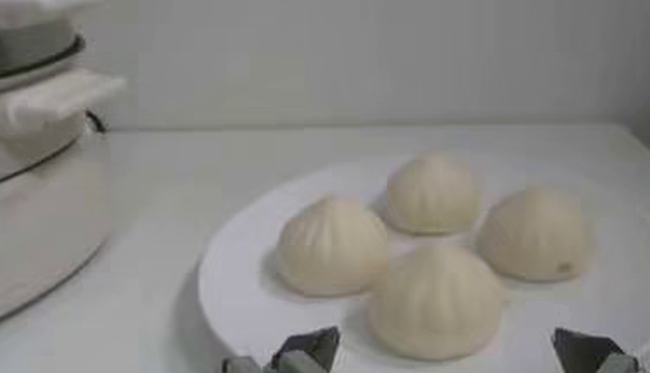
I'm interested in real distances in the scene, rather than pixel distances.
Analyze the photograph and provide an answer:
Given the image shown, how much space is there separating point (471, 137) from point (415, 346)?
1.362 feet

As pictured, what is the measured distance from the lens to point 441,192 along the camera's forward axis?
1.427ft

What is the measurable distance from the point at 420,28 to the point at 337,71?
0.11 metres

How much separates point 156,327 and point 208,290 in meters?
0.04

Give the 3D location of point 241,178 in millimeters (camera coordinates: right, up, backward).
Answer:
(-85, 8, -621)

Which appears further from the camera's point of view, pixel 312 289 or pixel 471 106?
pixel 471 106

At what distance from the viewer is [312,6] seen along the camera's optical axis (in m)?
0.65

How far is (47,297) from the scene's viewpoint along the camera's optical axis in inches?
17.03

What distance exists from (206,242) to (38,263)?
4.77 inches

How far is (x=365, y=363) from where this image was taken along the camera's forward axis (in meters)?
0.32

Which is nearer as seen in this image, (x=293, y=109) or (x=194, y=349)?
(x=194, y=349)

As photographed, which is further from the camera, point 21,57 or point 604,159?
point 604,159

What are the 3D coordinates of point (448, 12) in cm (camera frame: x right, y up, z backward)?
(14.2, 19.8, -63.8)

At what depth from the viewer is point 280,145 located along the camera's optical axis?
70.8 cm

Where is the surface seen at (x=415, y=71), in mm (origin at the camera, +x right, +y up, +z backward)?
(109, 137, -671)

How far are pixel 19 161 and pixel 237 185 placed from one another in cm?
23.2

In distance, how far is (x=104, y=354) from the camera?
0.37 meters

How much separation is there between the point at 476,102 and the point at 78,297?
1.552ft

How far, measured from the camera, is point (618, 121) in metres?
0.67

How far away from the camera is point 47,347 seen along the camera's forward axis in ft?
1.25

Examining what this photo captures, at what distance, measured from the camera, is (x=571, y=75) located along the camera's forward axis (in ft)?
2.14
